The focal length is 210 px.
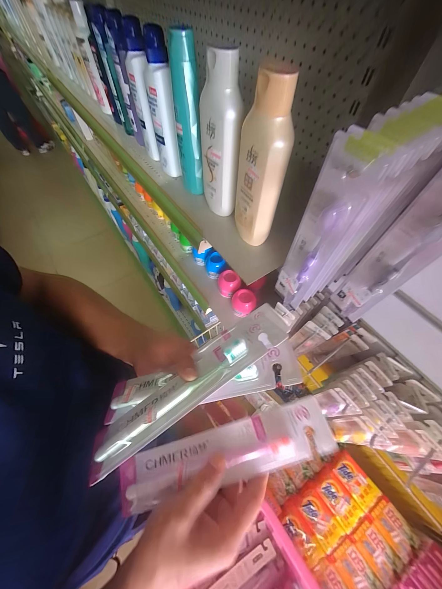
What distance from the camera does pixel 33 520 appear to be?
16.3cm

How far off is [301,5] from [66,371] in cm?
69.3

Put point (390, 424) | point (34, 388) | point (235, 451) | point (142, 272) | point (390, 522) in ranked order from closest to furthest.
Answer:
point (34, 388)
point (235, 451)
point (390, 424)
point (390, 522)
point (142, 272)

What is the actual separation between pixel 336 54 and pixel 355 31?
0.042m

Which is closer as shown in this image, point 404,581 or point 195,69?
point 195,69

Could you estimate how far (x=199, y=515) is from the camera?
191 mm

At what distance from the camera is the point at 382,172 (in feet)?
0.509

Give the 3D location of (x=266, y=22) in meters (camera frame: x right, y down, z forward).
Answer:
(0.097, -0.584, 0.457)

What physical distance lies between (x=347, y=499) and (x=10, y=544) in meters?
0.736

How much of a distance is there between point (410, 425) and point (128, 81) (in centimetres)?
81.7

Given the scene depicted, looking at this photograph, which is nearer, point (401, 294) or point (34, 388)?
point (34, 388)

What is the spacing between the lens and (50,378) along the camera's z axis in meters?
0.222

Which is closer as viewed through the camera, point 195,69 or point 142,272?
point 195,69

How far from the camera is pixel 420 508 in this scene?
0.547 meters

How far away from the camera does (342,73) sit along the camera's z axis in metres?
0.393

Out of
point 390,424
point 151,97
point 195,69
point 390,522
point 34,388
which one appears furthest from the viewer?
point 390,522

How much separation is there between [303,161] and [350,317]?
1.405 feet

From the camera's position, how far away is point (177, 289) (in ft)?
3.208

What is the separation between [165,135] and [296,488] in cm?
93.9

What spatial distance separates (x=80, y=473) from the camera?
213 millimetres

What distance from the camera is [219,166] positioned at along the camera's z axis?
0.340m

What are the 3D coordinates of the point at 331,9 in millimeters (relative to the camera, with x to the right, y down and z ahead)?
(187, -483, 361)

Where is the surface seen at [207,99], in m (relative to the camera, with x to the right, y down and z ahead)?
(-0.019, -0.270, 0.295)
